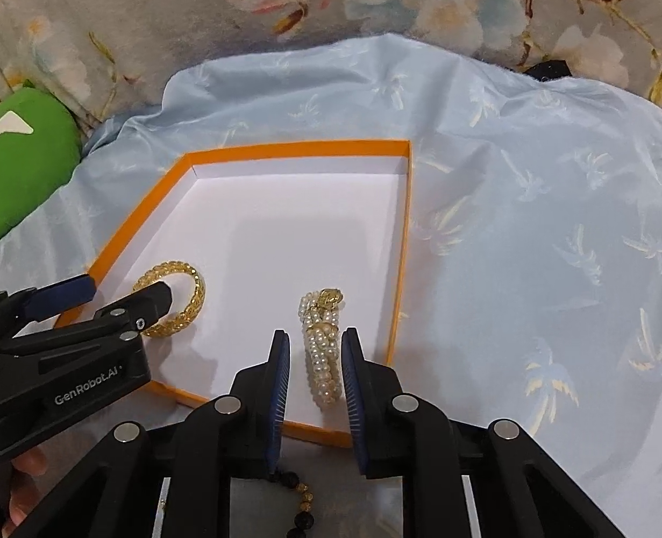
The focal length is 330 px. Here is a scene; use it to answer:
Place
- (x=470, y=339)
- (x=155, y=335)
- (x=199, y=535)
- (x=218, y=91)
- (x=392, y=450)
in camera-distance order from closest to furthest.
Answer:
(x=199, y=535), (x=392, y=450), (x=470, y=339), (x=155, y=335), (x=218, y=91)

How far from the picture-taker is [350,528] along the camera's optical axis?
0.349 ft

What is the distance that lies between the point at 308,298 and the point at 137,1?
44.3 cm

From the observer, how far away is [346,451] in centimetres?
13.0

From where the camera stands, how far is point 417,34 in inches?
12.30

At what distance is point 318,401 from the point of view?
148 millimetres

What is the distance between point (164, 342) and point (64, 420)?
0.362ft

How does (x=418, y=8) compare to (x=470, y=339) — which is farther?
(x=418, y=8)

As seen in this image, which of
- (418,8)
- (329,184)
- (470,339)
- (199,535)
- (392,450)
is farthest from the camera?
(418,8)

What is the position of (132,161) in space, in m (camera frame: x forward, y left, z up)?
(0.353, 0.251, 0.135)

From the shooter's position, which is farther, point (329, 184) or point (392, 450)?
point (329, 184)

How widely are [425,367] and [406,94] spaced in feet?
0.829

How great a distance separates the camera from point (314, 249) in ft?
0.703

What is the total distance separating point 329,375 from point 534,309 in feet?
0.384

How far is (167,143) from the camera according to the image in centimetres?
35.0

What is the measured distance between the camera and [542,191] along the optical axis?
217mm

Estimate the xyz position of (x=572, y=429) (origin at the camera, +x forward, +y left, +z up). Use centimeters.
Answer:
(11.3, -11.5, -7.6)

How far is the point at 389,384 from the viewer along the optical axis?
0.090 metres

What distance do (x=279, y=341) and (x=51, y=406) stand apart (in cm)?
8.2

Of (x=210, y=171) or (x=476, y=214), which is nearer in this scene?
(x=476, y=214)

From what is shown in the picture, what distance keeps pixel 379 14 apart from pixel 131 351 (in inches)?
15.82

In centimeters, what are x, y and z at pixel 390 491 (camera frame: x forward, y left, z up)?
(11.5, -2.6, -9.3)

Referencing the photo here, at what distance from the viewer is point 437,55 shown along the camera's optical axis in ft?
0.919
